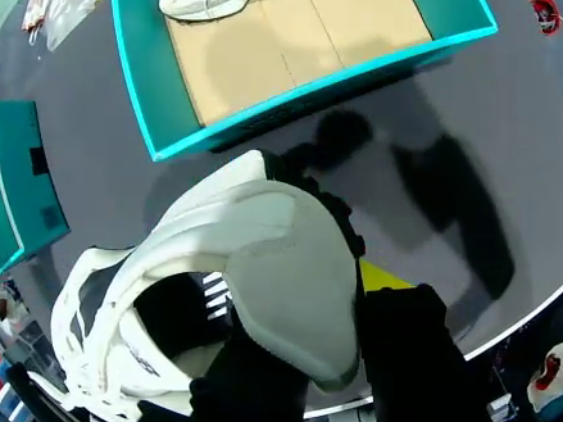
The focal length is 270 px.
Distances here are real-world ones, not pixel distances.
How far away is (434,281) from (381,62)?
1.198 ft

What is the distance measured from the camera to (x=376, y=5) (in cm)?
27.6

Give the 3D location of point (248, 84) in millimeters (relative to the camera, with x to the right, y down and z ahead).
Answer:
(-50, -164, 331)

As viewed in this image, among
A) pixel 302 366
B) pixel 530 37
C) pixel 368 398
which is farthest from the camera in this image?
pixel 368 398

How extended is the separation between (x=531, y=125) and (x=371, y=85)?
30.3 cm

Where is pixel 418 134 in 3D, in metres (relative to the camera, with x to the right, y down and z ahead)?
(0.187, -0.104, 0.329)

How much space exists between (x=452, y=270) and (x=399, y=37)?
14.90 inches

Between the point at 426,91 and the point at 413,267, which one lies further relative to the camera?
the point at 413,267

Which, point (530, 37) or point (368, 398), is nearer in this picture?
point (530, 37)

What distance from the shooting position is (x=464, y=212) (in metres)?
0.355

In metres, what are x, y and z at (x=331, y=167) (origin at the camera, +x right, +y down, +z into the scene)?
(0.067, -0.058, 0.357)

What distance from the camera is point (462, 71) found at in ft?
0.955

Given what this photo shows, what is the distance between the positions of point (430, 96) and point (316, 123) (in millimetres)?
167

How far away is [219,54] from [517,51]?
48.0 cm

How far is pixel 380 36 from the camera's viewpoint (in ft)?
0.951

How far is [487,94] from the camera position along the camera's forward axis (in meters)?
0.295

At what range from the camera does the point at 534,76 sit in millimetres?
267

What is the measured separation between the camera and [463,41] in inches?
6.83

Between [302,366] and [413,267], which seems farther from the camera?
[413,267]

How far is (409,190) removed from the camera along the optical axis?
35.4cm

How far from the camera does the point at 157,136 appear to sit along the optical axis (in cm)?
24.1

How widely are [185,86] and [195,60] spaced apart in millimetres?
39

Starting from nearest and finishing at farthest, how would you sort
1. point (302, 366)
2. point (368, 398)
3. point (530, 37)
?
point (302, 366) < point (530, 37) < point (368, 398)
